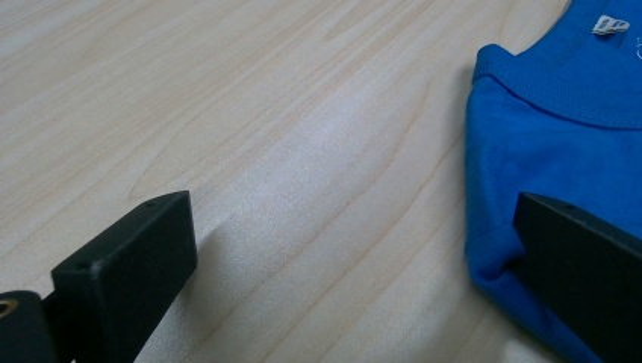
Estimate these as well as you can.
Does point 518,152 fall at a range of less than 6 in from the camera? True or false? true
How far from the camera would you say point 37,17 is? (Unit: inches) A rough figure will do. 6 in
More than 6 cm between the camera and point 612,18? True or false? true
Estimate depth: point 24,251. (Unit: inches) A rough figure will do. 4 in
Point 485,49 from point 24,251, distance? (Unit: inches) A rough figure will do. 7 in
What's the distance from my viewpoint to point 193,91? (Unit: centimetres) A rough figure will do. 13 cm
